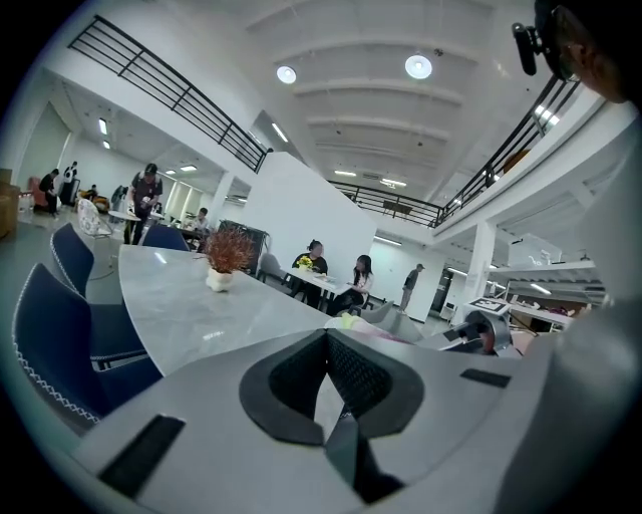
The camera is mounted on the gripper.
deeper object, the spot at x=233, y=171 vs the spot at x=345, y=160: The spot at x=345, y=160
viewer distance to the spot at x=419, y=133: 3.93 metres
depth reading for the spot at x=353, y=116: 4.40 metres
